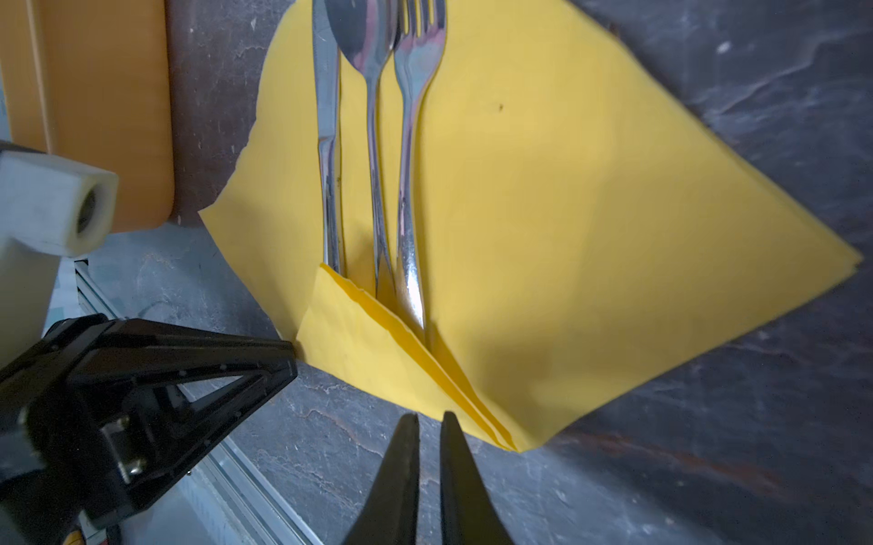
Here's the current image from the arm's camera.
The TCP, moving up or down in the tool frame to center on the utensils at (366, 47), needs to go 10.4cm up.
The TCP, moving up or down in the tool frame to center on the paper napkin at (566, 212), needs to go 5.8cm up.
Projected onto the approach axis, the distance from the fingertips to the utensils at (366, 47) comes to 8.6cm.
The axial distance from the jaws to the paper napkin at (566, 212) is 2.7cm.
